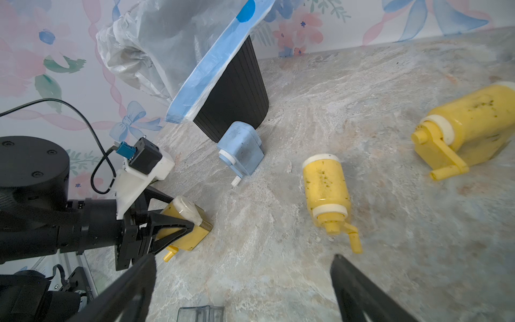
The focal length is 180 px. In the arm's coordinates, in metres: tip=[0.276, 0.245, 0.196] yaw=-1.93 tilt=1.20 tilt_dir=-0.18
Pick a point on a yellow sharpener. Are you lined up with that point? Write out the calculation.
Yellow sharpener: pixel (460, 145)
Going straight down, the gripper lands at: (308, 297)
Gap right in the picture ≈ 0.189 m
Gap up in the picture ≈ 0.111 m
Picture right, in the arm's axes = (cos(yaw), sin(yaw)) = (cos(-1.93), sin(-1.93)) = (-0.352, -0.936)
Picture up, in the arm's axes = (-sin(yaw), cos(yaw)) = (0.936, -0.352)
Move = gap right × picture right + gap up × picture up = 0.189 × (-0.352, -0.936) + 0.111 × (0.936, -0.352) = (0.037, -0.216) m
New position = tip + move = (0.276, 0.245) + (0.037, -0.216) = (0.313, 0.029) m
Distance to move = √(0.037² + (-0.216)²) = 0.219 m
Lined up (within 0.02 m)? 0.219 ≥ 0.02, so no
